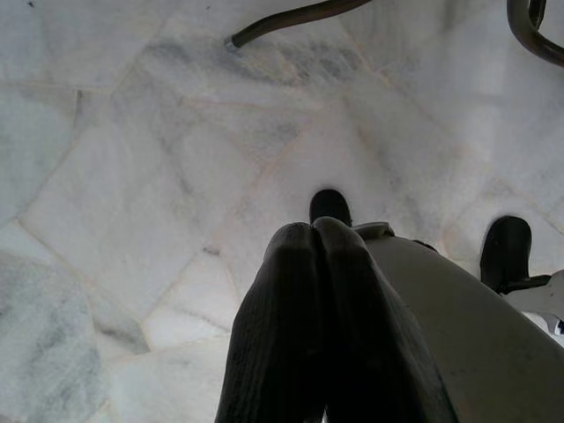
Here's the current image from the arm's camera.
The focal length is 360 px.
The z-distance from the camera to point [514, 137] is 23.3 inches.
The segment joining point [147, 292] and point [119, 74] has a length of 15.9 inches.
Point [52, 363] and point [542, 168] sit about 37.9 inches from each other.
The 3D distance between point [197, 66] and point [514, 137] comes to 21.9 inches.
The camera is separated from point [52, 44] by 25.6 inches.
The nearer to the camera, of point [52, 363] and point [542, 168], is point [542, 168].
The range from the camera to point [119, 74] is 25.4 inches.
